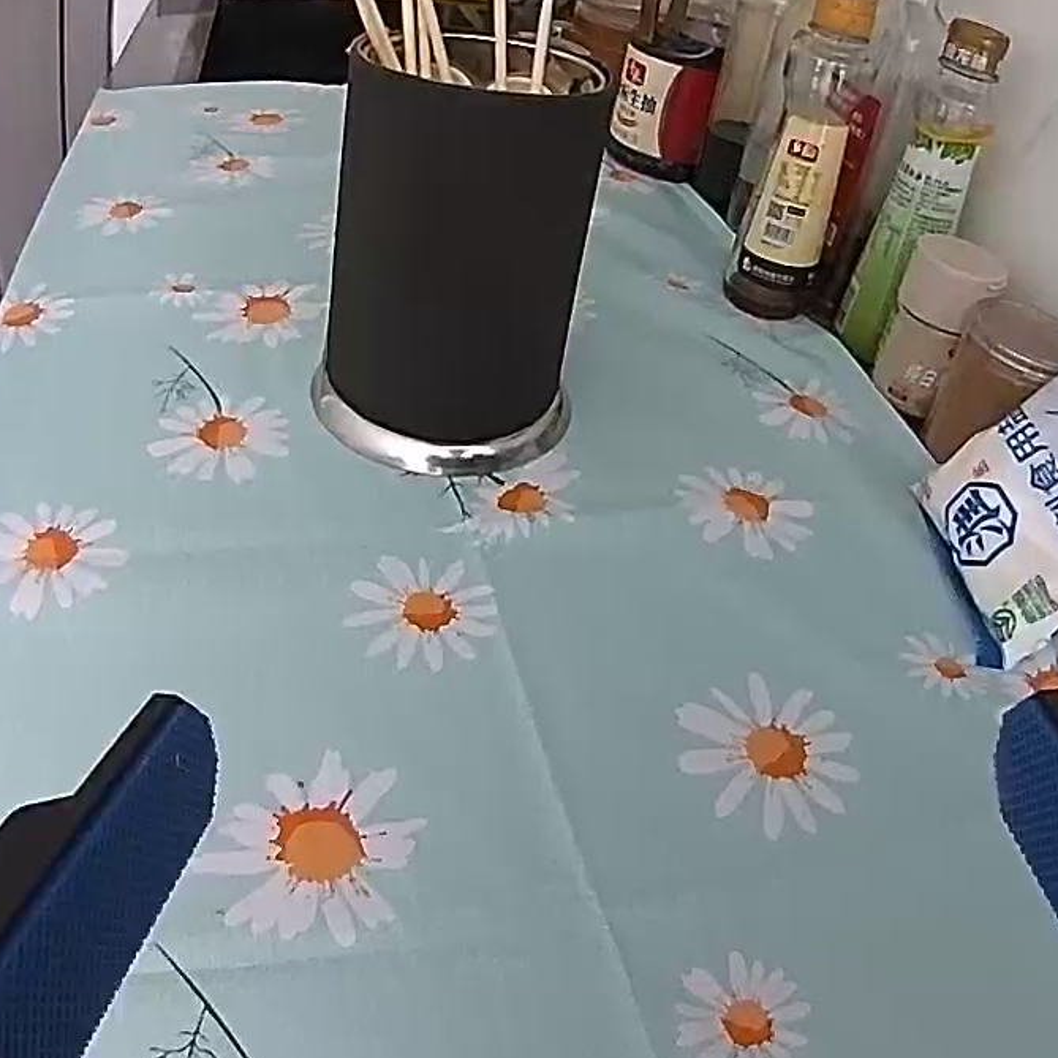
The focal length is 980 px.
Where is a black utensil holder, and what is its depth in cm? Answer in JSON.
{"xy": [462, 198], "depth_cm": 34.7}
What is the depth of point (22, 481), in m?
0.350
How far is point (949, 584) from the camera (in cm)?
41.1
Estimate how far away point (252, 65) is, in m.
1.112
